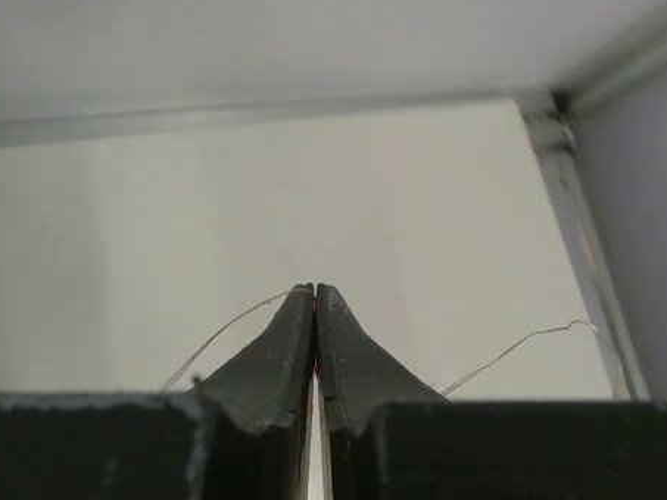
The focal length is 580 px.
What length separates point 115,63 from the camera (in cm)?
30.3

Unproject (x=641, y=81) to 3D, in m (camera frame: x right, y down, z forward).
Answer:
(0.248, -0.136, 0.462)

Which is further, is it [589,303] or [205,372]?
[589,303]

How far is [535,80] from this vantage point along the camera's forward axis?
0.464 meters

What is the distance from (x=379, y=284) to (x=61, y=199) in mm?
203

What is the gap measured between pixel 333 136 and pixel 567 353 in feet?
0.758

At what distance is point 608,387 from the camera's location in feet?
1.405

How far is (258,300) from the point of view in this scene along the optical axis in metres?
0.354

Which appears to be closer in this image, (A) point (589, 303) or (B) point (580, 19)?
(B) point (580, 19)

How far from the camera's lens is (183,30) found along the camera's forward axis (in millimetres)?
288

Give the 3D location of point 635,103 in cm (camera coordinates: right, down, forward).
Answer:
(24.7, -12.0, 47.1)

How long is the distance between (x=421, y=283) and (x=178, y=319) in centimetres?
16.3

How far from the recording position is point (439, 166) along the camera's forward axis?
0.426m

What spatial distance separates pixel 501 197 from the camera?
0.438m

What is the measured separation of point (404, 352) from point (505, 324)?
0.272ft

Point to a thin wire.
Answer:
[227,327]

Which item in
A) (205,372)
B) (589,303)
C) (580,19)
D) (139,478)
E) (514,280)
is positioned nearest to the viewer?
(139,478)

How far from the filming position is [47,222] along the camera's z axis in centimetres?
32.2
